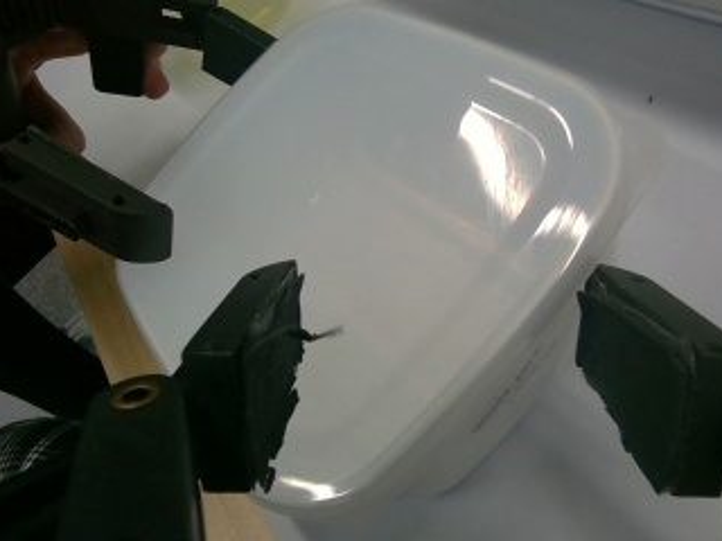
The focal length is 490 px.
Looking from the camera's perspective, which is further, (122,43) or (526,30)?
(526,30)

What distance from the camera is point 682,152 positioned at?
0.16m

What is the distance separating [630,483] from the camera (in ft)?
0.41

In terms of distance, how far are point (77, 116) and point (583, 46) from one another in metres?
0.33

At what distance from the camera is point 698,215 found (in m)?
0.15

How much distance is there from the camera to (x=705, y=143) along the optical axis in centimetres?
15.7

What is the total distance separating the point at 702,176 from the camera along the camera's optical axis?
153mm

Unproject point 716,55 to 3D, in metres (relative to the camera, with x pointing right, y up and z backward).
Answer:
(0.131, 0.079, -0.170)

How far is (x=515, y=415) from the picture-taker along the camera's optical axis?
146 millimetres

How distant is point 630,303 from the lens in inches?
3.15

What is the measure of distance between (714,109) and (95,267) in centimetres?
29.7

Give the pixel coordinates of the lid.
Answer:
(395, 204)

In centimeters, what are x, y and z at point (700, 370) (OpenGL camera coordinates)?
(4.7, -1.4, -6.4)

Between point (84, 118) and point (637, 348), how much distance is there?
37.9cm

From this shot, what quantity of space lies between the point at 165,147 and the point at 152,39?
125mm

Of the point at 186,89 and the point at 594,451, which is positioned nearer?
the point at 594,451

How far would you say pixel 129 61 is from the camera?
17.7 centimetres

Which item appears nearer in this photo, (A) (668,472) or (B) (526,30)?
(A) (668,472)
